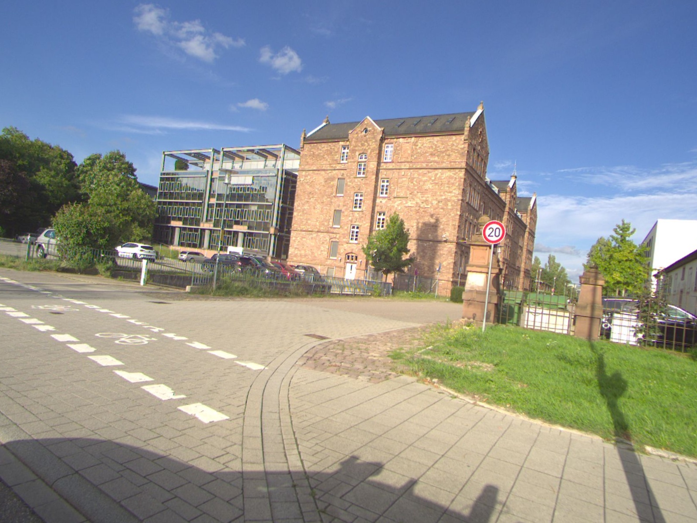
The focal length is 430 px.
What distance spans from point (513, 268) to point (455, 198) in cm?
3768

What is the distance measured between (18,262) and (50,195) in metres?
50.8

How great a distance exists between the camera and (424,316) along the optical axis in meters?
17.0

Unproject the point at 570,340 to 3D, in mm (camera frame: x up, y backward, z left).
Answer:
(-1982, -11053, -5785)

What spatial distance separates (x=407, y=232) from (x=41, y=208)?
172 ft

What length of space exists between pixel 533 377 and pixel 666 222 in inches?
2623

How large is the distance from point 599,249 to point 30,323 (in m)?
37.5

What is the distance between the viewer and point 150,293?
1452 cm

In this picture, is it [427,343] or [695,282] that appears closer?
[427,343]

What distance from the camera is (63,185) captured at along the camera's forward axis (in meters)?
60.5

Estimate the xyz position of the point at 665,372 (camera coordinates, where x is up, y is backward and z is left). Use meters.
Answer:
(-1.97, -7.78, -5.84)

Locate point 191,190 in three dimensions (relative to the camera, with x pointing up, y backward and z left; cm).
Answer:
(1068, -6783, 2449)

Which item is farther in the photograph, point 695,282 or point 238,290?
point 695,282

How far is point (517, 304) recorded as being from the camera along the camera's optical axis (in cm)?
1342

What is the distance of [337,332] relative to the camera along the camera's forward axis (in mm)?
10601

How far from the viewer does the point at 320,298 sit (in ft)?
69.3

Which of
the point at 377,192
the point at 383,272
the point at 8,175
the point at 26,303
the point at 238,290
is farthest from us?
the point at 8,175

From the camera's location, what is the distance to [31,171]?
63.4 meters

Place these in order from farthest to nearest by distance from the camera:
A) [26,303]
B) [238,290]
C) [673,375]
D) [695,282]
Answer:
[695,282], [238,290], [26,303], [673,375]

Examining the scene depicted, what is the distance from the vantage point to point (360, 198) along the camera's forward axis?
5151 centimetres

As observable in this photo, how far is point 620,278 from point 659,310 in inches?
497

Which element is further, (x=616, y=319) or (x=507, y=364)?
(x=616, y=319)

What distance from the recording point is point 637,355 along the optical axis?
32.2 feet
